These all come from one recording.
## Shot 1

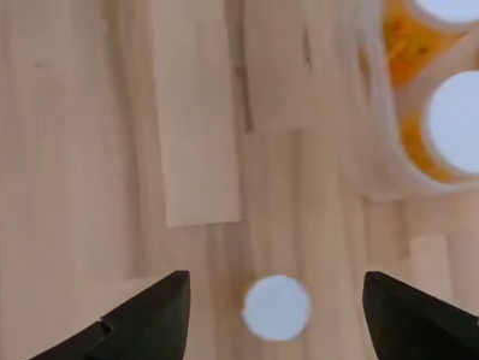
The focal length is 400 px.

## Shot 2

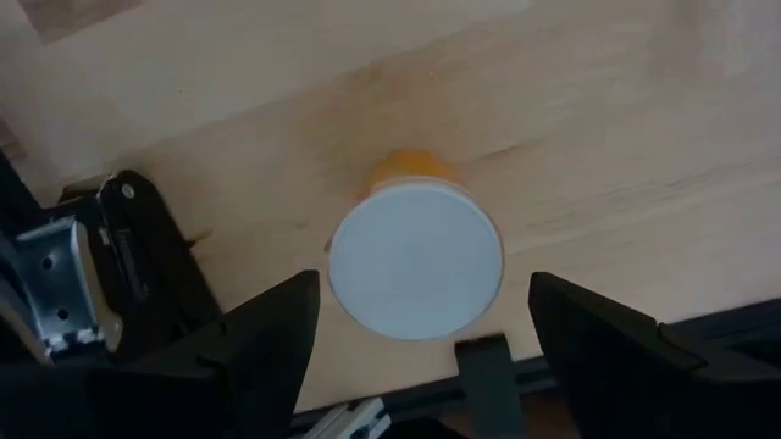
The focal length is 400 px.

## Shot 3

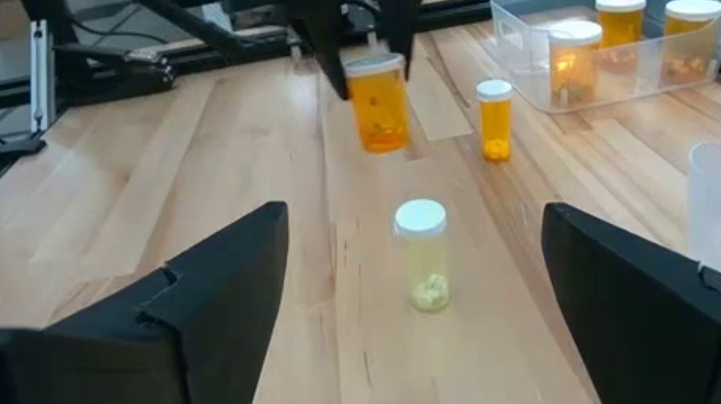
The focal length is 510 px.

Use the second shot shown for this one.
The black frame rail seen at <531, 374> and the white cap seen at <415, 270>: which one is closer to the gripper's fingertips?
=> the white cap
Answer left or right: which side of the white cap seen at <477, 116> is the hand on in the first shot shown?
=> left
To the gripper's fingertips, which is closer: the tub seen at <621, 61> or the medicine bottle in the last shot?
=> the medicine bottle
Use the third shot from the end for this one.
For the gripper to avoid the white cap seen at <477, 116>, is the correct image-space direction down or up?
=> down
